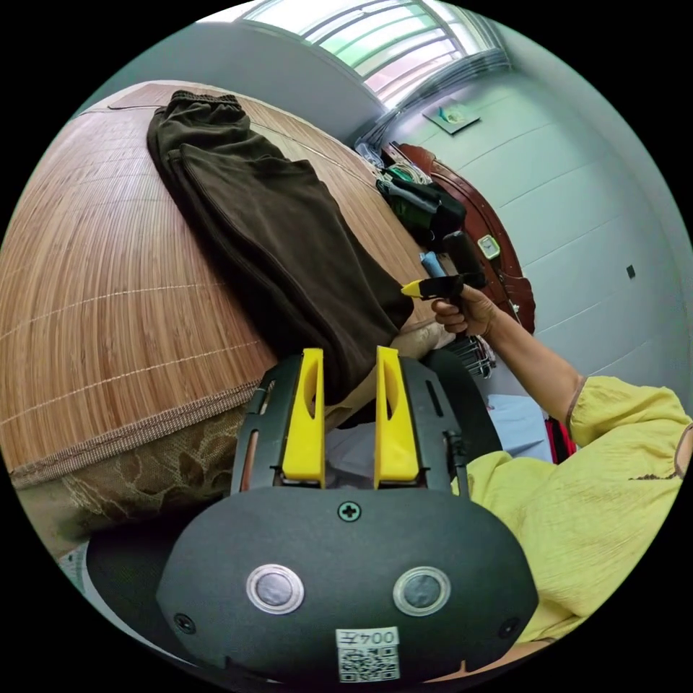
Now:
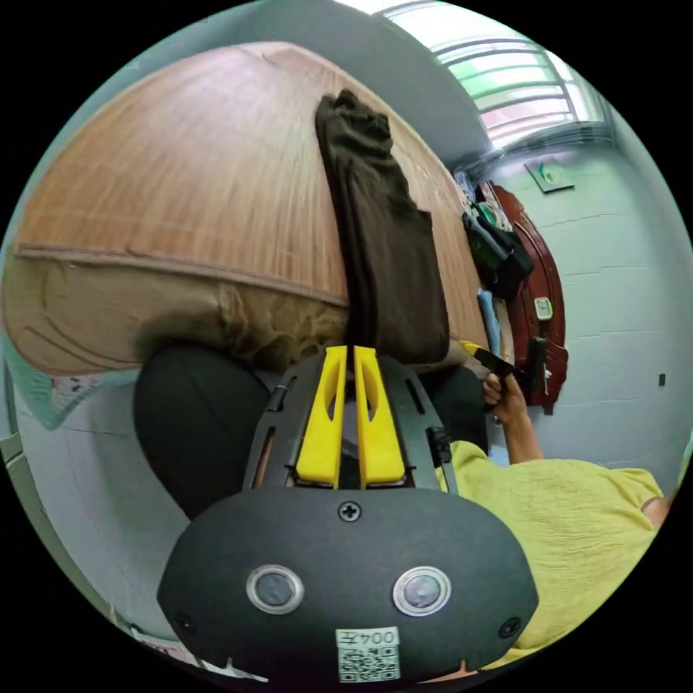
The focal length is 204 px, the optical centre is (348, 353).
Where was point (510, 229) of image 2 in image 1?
[430, 180]
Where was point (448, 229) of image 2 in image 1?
[365, 202]
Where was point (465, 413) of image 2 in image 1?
[461, 410]
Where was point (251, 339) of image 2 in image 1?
[139, 511]
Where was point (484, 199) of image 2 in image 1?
[393, 161]
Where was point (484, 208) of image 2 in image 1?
[396, 169]
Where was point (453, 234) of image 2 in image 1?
[372, 205]
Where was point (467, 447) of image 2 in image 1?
[482, 470]
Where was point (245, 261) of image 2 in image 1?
[61, 432]
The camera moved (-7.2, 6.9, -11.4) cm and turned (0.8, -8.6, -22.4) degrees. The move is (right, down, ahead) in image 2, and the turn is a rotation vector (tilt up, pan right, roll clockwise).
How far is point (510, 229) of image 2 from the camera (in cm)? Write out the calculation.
In image 1: (430, 180)
Lens distortion: too large to triangulate
Depth ~ 102.9 cm
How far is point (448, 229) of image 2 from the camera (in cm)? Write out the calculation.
In image 1: (365, 202)
Lens distortion: too large to triangulate
Depth ~ 71.1 cm
